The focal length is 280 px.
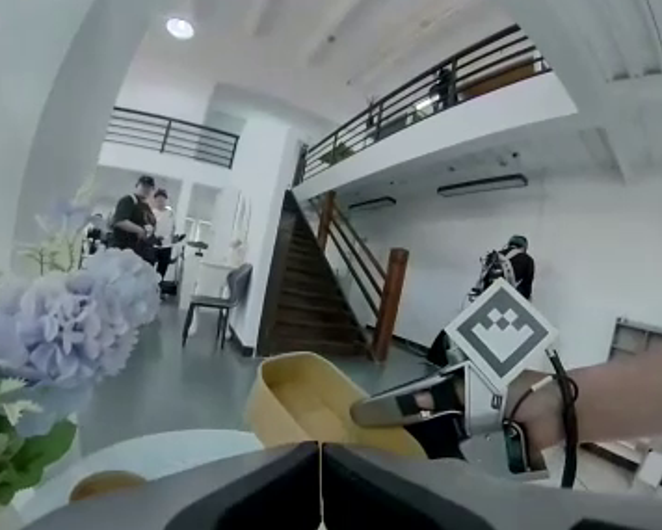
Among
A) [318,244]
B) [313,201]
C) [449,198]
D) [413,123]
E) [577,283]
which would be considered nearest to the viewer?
[577,283]

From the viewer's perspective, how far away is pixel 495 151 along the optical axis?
281.2 cm

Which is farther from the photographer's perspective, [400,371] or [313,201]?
[313,201]

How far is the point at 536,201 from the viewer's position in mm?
2826

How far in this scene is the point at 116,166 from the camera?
4.235m

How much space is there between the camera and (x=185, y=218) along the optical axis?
4.951 meters

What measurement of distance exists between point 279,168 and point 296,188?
11.476 feet

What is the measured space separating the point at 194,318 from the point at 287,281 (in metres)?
1.165

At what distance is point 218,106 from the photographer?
16.683 feet

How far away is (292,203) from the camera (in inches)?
214.14

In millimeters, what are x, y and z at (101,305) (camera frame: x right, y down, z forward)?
(-90, 13, 91)

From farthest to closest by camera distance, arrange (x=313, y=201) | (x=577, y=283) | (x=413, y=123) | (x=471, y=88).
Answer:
(x=313, y=201) → (x=413, y=123) → (x=471, y=88) → (x=577, y=283)

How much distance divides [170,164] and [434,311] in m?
5.171

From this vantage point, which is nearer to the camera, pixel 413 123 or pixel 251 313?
pixel 251 313

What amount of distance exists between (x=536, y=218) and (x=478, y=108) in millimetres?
1353

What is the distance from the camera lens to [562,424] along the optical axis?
0.545 feet

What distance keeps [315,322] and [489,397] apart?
295.1cm

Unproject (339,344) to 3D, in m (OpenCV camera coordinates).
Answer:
(0.095, 0.877, 2.996)

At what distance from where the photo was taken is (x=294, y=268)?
3615 mm

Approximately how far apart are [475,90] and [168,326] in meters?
4.216

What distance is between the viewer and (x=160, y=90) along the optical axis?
4432 mm

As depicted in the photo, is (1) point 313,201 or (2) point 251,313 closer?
(2) point 251,313

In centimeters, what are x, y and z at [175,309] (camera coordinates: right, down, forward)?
(-209.4, 56.0, 345.2)
